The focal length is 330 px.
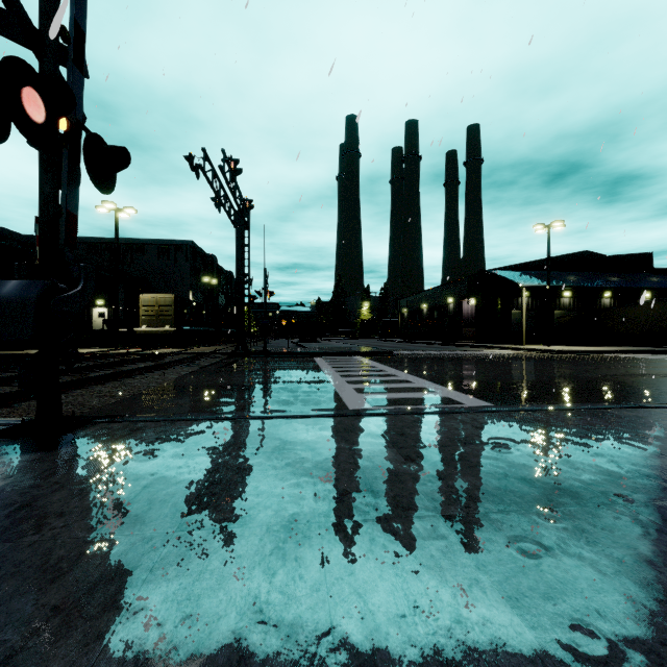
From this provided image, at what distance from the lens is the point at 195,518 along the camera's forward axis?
2027 millimetres

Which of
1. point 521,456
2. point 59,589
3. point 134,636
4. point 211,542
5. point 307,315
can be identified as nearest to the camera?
point 134,636

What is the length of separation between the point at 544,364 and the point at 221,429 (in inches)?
614

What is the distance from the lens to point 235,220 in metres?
20.8

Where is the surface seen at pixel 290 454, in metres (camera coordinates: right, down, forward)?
(-0.40, 1.12, 3.09)

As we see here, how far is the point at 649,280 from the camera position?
34281 millimetres

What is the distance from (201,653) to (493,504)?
1822 mm

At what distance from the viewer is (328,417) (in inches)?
176

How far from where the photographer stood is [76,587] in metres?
1.48

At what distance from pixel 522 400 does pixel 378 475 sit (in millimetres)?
5557

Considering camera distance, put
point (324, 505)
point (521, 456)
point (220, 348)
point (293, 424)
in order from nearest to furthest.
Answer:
point (324, 505) → point (521, 456) → point (293, 424) → point (220, 348)

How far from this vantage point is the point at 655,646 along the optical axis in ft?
3.93

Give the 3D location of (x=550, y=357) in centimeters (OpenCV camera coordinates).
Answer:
(1234, 139, 1894)

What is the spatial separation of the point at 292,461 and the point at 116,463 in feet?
4.99

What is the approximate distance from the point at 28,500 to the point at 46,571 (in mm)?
961

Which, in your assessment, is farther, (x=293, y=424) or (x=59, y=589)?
(x=293, y=424)

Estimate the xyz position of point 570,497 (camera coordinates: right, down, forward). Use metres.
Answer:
(1.62, 1.12, 2.28)

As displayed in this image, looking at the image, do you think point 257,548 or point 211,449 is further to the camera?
point 211,449

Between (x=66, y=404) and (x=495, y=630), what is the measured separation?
7.20 m

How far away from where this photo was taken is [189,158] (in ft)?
43.4

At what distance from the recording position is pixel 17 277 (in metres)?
3.90

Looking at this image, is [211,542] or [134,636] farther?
[211,542]

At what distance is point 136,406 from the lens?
6.31 metres
